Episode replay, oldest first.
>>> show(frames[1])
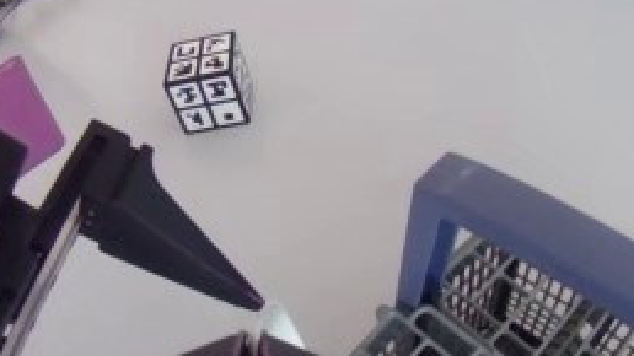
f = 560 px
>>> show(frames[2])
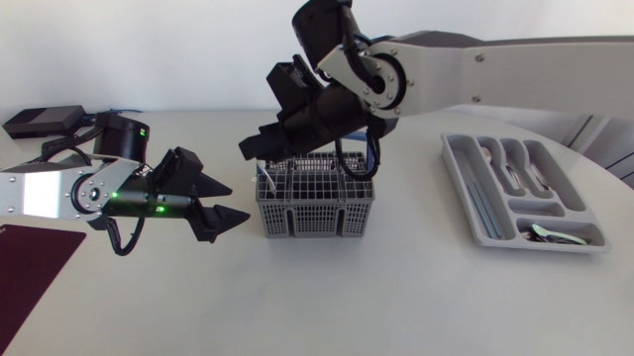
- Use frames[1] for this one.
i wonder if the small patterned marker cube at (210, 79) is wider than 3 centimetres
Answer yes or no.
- yes
